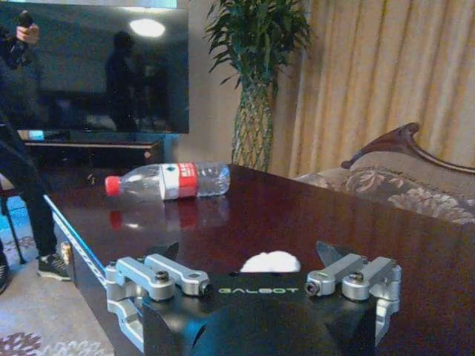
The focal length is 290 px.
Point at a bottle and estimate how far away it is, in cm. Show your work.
Position in the image: (167, 181)
Opposite edges: (105, 183), (229, 179)
Span in the image = sqrt((229 - 105)^2 + (183 - 179)^2) = 124 px
Real span: about 20.6 cm
Distance from the camera = focal length * real span / span in the image = 290 * 20.6 / 124 = 48.2 cm
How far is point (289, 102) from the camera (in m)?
2.634
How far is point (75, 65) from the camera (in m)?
2.187
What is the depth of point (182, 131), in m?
2.416
